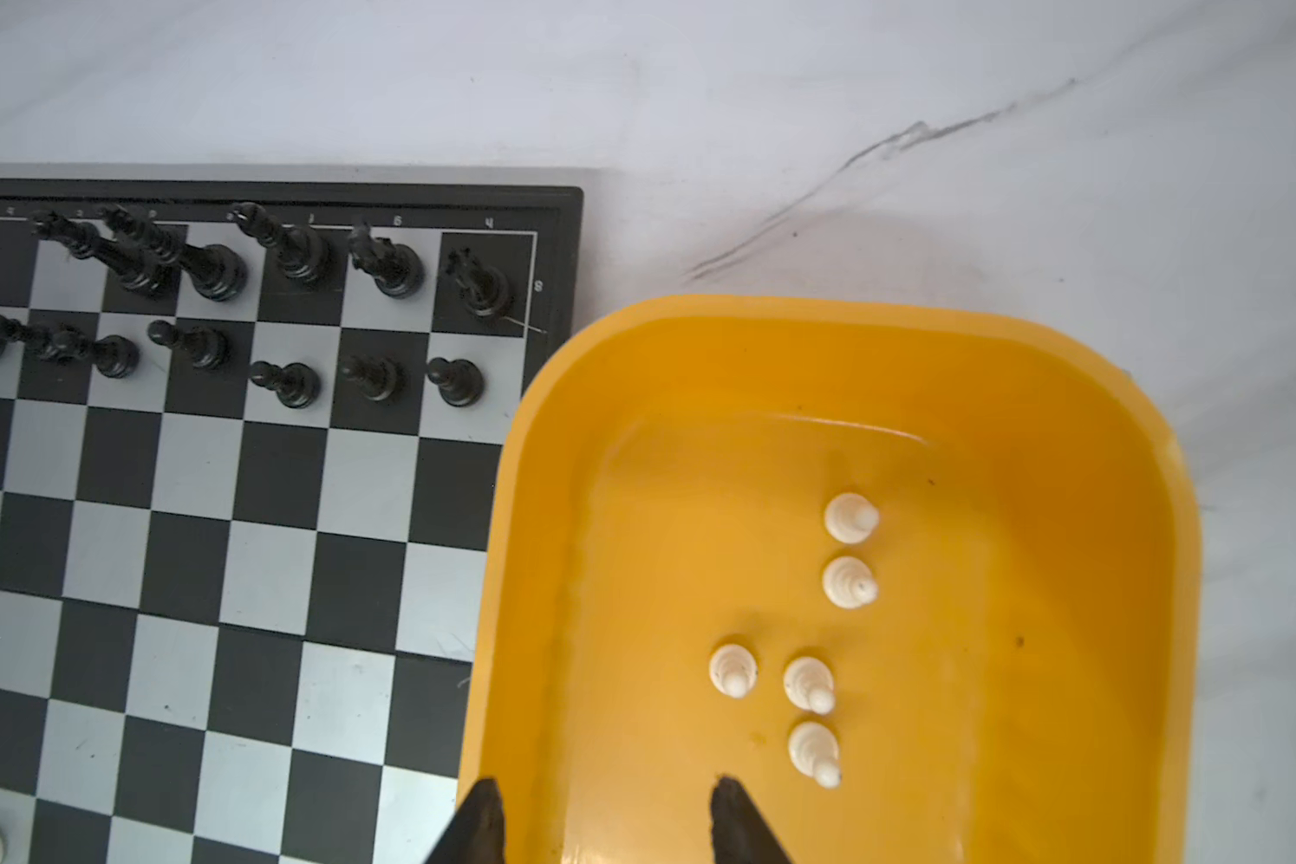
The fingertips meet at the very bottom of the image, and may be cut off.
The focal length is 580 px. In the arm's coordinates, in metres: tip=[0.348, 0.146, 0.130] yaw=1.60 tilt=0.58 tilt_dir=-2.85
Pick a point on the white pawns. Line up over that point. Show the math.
White pawns: pixel (810, 681)
Going straight down, the gripper lands at: (648, 662)
Gap right in the image ≈ 0.053 m
Gap up in the image ≈ -0.003 m
Image right, in the arm's axes = (cos(yaw), sin(yaw)) = (cos(1.60), sin(1.60)) = (-0.029, 1.000)
Image up, in the arm's axes = (-sin(yaw), cos(yaw)) = (-1.000, -0.029)
Move = gap right · image right + gap up · image up = 0.053 · (-0.029, 1.000) + (-0.003) · (-1.000, -0.029) = (0.001, 0.053) m
Target = tip + move = (0.348, 0.146) + (0.001, 0.053) = (0.349, 0.199) m
Distance to move = √(0.001² + 0.053²) = 0.053 m
Lined up before moving (within 0.02 m)? 0.053 ≥ 0.02, so no
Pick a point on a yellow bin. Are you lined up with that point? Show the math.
Yellow bin: pixel (783, 307)
Going straight down, the gripper lands at: (648, 662)
Gap right in the image ≈ 0.040 m
Gap up in the image ≈ 0.095 m
Image right, in the arm's axes = (cos(yaw), sin(yaw)) = (cos(1.60), sin(1.60)) = (-0.029, 1.000)
Image up, in the arm's axes = (-sin(yaw), cos(yaw)) = (-1.000, -0.029)
Move = gap right · image right + gap up · image up = 0.040 · (-0.029, 1.000) + 0.095 · (-1.000, -0.029) = (-0.096, 0.037) m
Target = tip + move = (0.348, 0.146) + (-0.096, 0.037) = (0.252, 0.183) m
Distance to move = √((-0.096)² + 0.037²) = 0.103 m
Lined up (within 0.02 m)? 0.103 ≥ 0.02, so no
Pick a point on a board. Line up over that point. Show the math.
Board: pixel (185, 545)
Going straight down, the gripper lands at: (648, 662)
Gap right in the image ≈ -0.174 m
Gap up in the image ≈ 0.039 m
Image right, in the arm's axes = (cos(yaw), sin(yaw)) = (cos(1.60), sin(1.60)) = (-0.029, 1.000)
Image up, in the arm's axes = (-sin(yaw), cos(yaw)) = (-1.000, -0.029)
Move = gap right · image right + gap up · image up = -0.174 · (-0.029, 1.000) + 0.039 · (-1.000, -0.029) = (-0.034, -0.175) m
Target = tip + move = (0.348, 0.146) + (-0.034, -0.175) = (0.314, -0.029) m
Distance to move = √((-0.034)² + (-0.175)²) = 0.178 m
Lined up before moving (within 0.02 m)? 0.178 ≥ 0.02, so no
